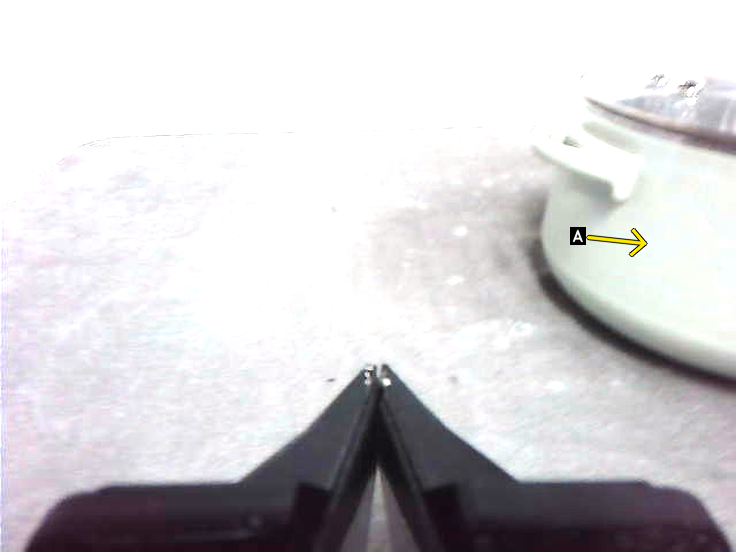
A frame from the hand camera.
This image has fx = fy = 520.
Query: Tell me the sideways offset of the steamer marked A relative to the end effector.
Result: Approximately 14.4 cm right.
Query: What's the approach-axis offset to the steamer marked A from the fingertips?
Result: It's 15.6 cm.
